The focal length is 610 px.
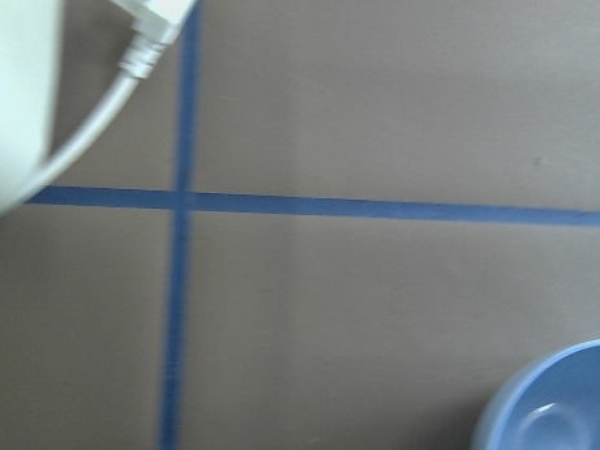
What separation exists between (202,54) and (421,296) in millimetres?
181

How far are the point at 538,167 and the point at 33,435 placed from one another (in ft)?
1.029

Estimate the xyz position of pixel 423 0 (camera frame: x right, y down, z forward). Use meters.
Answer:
(0.072, -0.131, 0.363)

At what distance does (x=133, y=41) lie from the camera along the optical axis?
13.16 inches

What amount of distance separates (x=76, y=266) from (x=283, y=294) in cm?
10.9

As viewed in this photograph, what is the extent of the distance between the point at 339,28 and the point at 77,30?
14.3 centimetres

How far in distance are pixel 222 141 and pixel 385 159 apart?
9.2cm

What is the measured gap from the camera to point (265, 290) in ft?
1.074

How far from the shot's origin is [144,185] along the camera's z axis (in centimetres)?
32.6

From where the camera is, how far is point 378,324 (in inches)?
13.12

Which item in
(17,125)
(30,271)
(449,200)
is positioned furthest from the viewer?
(449,200)

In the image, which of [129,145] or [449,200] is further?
[449,200]

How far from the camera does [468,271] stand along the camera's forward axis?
0.345 meters

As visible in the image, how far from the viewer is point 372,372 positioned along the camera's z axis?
1.080 feet

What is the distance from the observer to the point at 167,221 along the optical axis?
1.067ft

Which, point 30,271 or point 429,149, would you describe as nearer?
point 30,271

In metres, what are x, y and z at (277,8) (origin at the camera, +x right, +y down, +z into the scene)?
(-0.013, -0.121, 0.350)

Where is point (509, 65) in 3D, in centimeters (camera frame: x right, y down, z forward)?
(12.5, -9.5, 36.5)

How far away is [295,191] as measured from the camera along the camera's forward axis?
1.106 feet

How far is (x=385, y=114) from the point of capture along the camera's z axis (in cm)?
35.0

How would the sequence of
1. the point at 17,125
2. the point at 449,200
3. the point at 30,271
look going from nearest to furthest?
1. the point at 17,125
2. the point at 30,271
3. the point at 449,200

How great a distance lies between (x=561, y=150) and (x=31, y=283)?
30.7 cm
